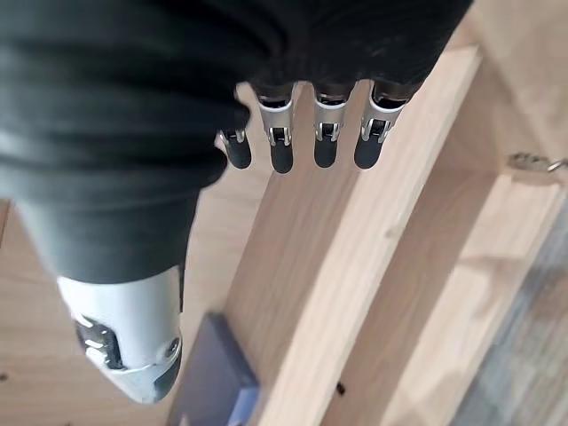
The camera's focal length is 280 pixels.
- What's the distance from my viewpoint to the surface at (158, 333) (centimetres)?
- 8.2 cm, roughly.
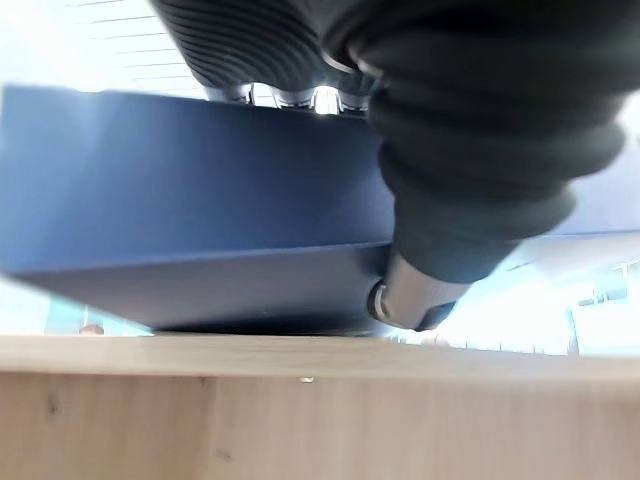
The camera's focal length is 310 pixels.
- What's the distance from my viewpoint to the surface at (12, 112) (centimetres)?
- 8.1 cm, roughly.
